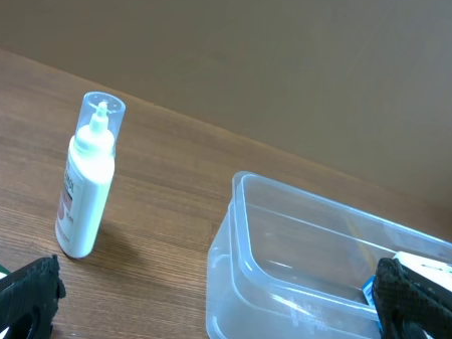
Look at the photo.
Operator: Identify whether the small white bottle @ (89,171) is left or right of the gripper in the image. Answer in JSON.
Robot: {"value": "left"}
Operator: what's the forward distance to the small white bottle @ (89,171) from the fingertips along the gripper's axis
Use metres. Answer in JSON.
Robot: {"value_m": 0.136}
